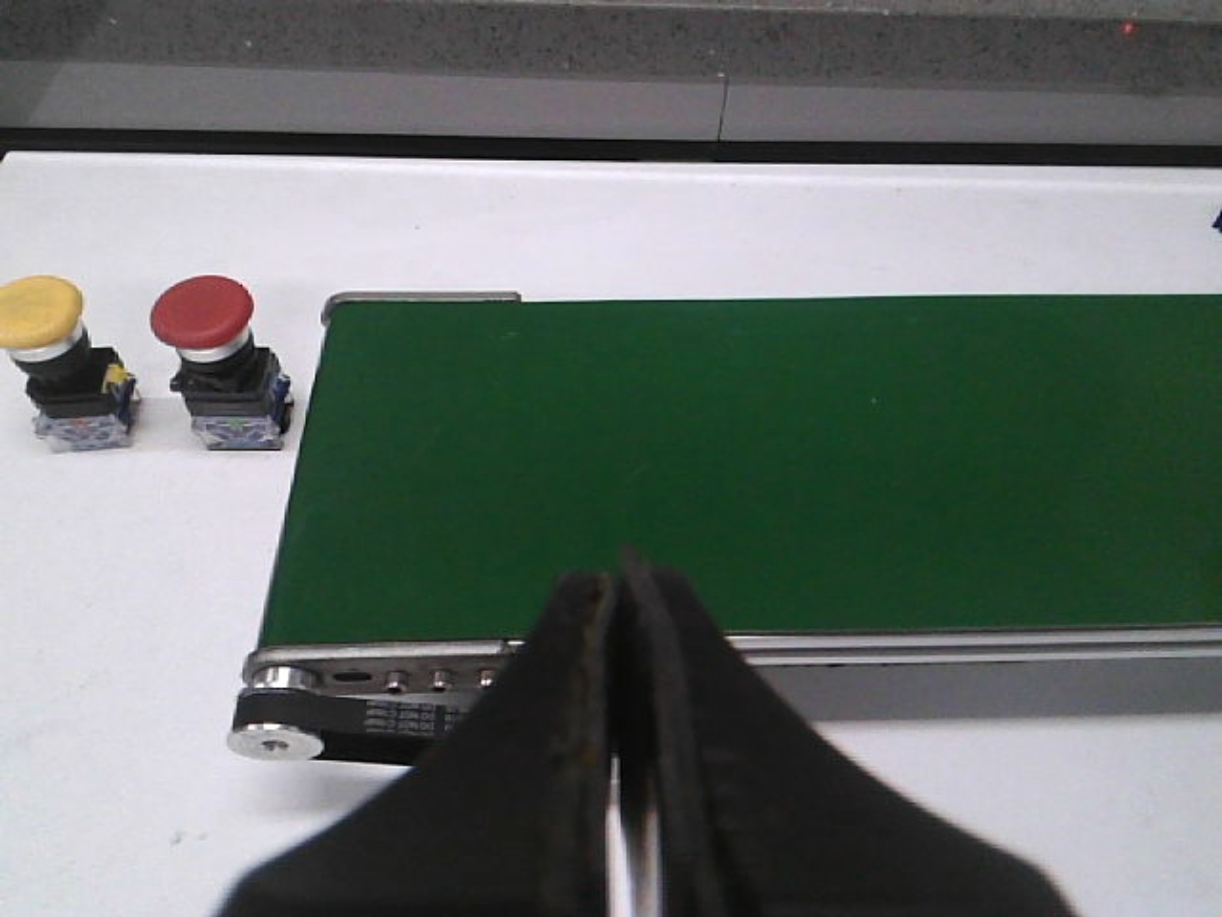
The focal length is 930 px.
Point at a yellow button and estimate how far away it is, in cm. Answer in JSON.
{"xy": [41, 306], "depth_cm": 36.6}
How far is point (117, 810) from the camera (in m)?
0.321
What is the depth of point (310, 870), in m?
0.057
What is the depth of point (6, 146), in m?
0.547
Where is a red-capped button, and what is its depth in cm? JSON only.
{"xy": [201, 314], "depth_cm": 36.6}
